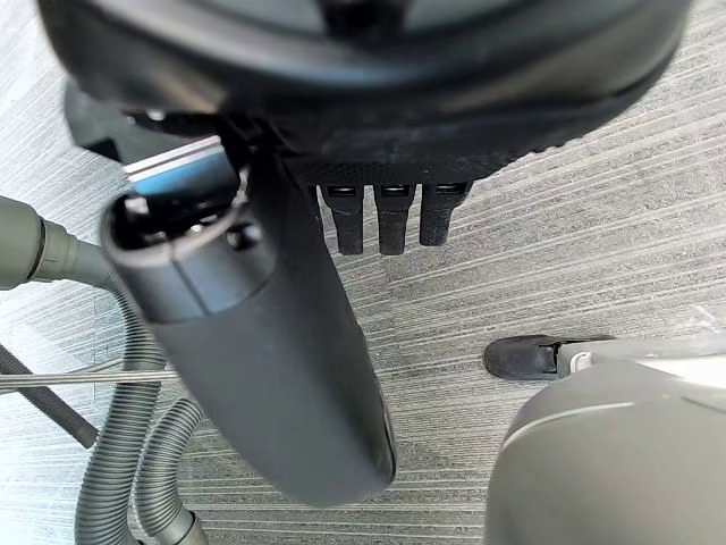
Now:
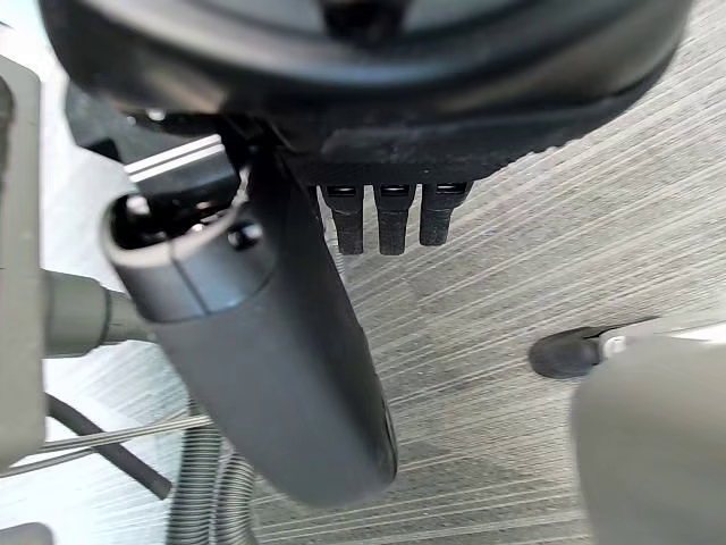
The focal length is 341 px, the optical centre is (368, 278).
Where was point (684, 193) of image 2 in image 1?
[663, 221]
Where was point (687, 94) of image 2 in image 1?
[690, 122]
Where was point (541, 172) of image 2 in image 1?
[533, 173]
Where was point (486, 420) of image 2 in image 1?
[431, 408]
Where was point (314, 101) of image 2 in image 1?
on the gripper
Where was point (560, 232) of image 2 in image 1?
[539, 238]
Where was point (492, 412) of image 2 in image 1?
[439, 402]
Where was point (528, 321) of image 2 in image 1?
[489, 321]
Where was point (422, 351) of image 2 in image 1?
[383, 333]
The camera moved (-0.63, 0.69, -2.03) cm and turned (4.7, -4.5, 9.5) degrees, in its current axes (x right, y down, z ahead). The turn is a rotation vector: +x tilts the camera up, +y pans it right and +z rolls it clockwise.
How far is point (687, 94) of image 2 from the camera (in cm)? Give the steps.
Same point in image 1: (690, 122)
Lens distortion: too large to triangulate
Depth by eye ≈ 49.4 cm
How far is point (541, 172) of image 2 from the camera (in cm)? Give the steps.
Same point in image 1: (533, 173)
Lens distortion: small
Corrected for the turn = (533, 173) rotated by (-4.7, 4.5, -9.5) degrees = (545, 171)
Disparity in x = 545 - 541 = 4 px, too small to triangulate
Depth by eye ≈ 58.6 cm
